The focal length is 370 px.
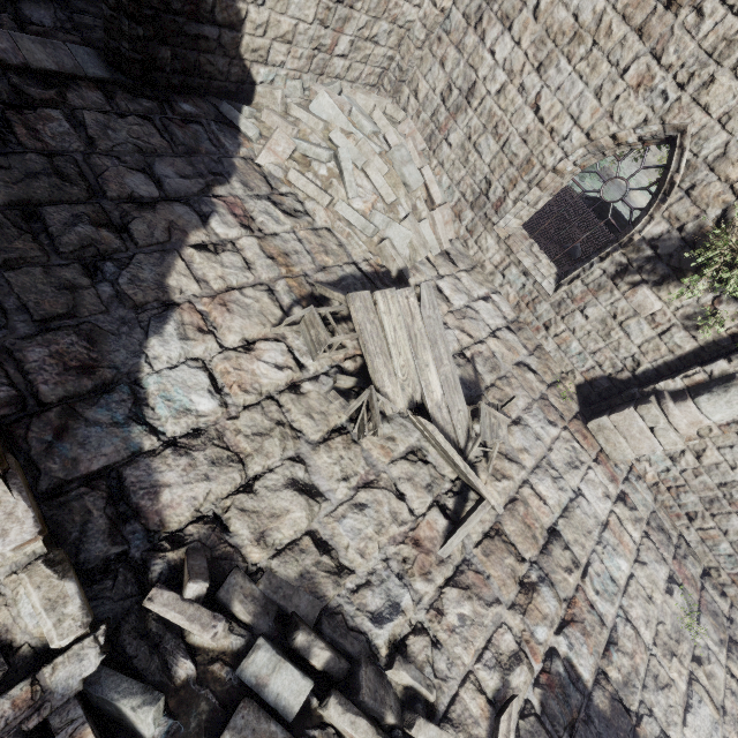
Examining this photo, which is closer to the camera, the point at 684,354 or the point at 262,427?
the point at 262,427

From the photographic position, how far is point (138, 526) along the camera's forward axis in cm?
359

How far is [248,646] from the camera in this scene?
3383 mm

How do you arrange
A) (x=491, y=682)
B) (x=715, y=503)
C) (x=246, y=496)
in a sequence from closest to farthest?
(x=246, y=496), (x=491, y=682), (x=715, y=503)

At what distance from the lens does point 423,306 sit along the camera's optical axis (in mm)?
5734

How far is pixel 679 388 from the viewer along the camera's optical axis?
22.9 feet

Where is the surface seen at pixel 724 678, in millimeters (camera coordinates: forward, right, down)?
(6609, 6372, 5546)

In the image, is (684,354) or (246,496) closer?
(246,496)

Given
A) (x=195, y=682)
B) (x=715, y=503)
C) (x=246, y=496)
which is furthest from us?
(x=715, y=503)

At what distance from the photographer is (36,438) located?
353 cm

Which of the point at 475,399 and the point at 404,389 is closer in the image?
the point at 404,389

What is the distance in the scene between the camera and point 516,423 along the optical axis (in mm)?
7008

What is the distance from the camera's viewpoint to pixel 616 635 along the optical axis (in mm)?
5832

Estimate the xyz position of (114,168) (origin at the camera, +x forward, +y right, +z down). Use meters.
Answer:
(5.23, -3.61, -2.84)

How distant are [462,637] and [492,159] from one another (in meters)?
8.81

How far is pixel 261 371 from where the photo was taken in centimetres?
498

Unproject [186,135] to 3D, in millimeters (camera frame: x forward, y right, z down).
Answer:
(6195, -3069, -3920)

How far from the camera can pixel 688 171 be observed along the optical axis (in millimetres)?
6074

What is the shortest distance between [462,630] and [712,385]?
6051mm

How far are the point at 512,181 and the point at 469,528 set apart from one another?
7.11 metres

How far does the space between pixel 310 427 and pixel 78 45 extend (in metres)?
6.96

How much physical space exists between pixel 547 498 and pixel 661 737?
11.4 ft

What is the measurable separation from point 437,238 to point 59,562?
8344 mm
